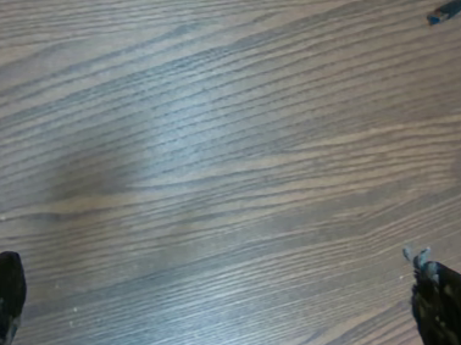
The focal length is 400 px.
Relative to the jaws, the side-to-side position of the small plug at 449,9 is 8.7 inches right.
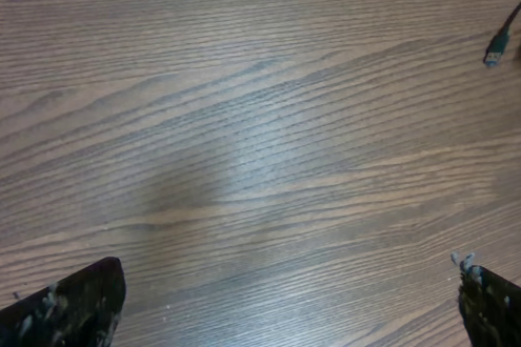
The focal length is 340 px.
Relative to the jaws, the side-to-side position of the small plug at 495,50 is 8.9 inches right.
